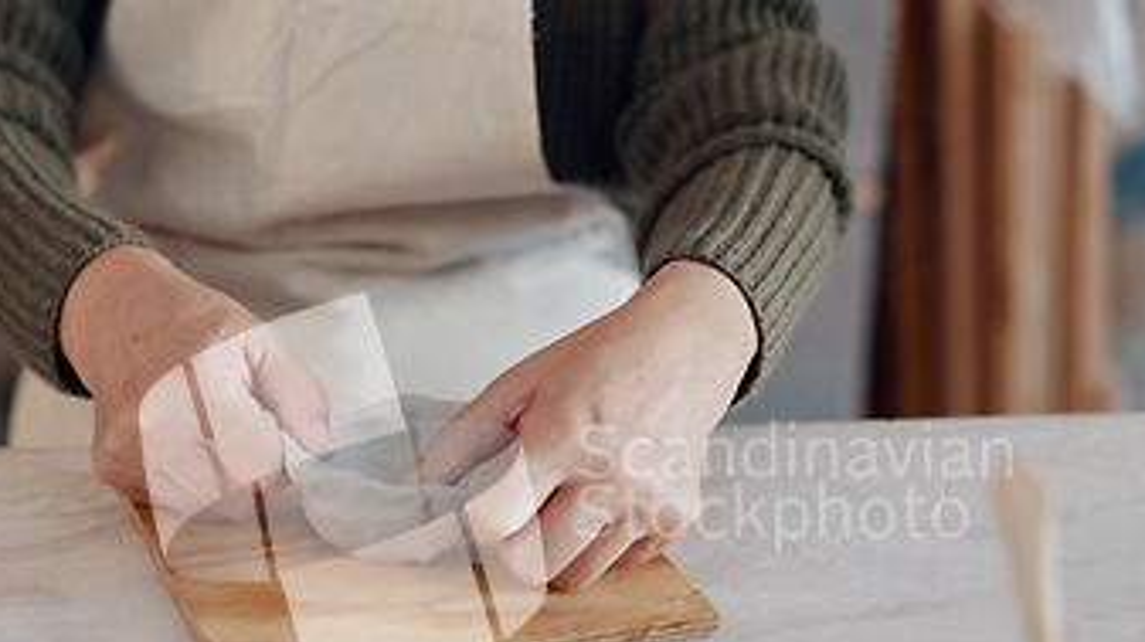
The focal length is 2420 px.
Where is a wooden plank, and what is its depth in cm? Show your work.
Position in the image: (392, 609)
Edges: (174, 596), (711, 630)
Span in pixels = sqrt((711 - 174)^2 + (630 - 596)^2) = 538 px
Real span: about 25.0 cm
Depth = focal length * real span / span in pixels = 2420 * 25.0 / 538 = 112.5 cm
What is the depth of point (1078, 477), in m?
1.28
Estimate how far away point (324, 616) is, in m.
1.12
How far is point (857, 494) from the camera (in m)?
1.26
